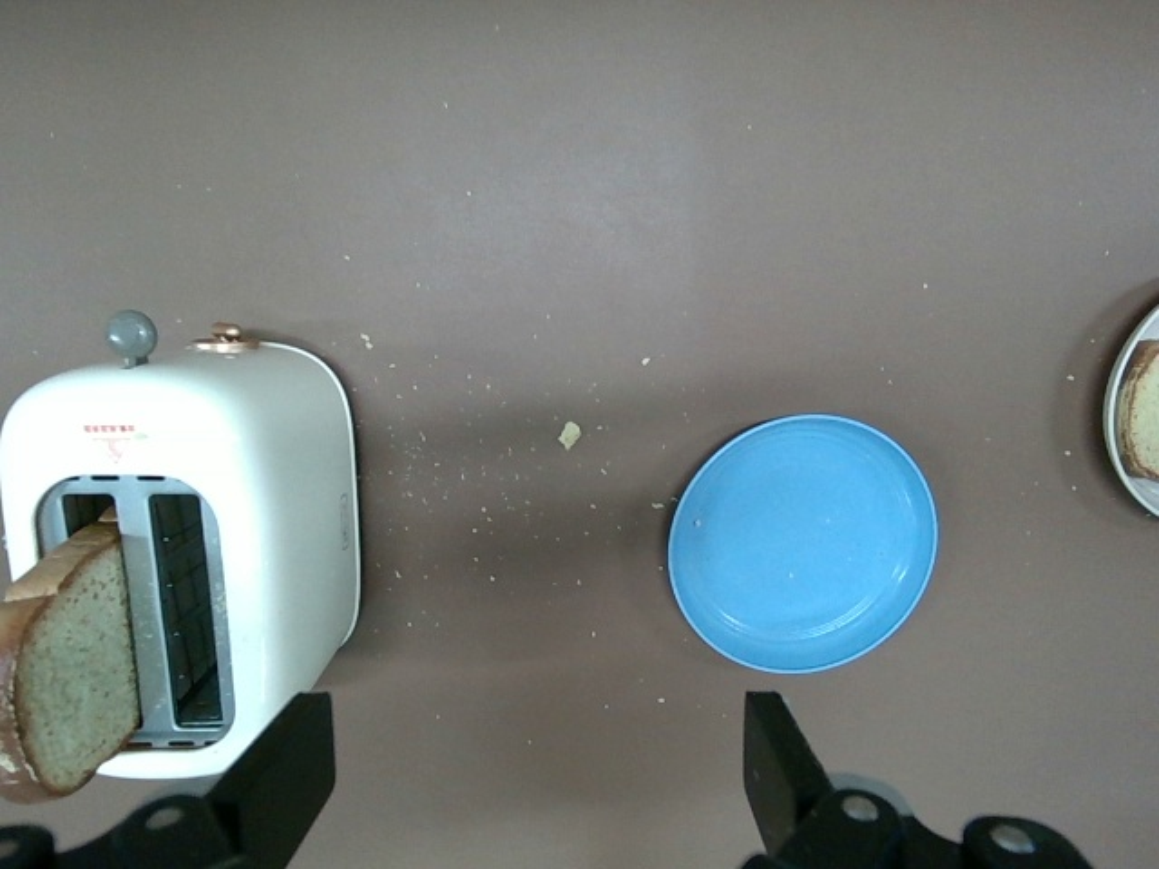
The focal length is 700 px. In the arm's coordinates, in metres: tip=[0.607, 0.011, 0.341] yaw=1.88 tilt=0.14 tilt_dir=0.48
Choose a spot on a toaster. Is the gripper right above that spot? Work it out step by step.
Toaster: at (272, 471)
Spot straight below the gripper: (558, 419)
Gap right in the picture ≈ -0.146 m
Gap up in the picture ≈ 0.004 m
Picture right, in the arm's axes = (cos(yaw), sin(yaw)) = (cos(1.88), sin(1.88)) = (-0.304, 0.953)
Picture up, in the arm's axes = (-sin(yaw), cos(yaw)) = (-0.953, -0.304)
Move = gap right × picture right + gap up × picture up = -0.146 × (-0.304, 0.953) + 0.004 × (-0.953, -0.304) = (0.041, -0.140) m
Goal = tip + move = (0.607, 0.011) + (0.041, -0.140) = (0.648, -0.129) m
Distance to move = √(0.041² + (-0.140)²) = 0.146 m
Lined up (within 0.02 m)? 0.146 ≥ 0.02, so no
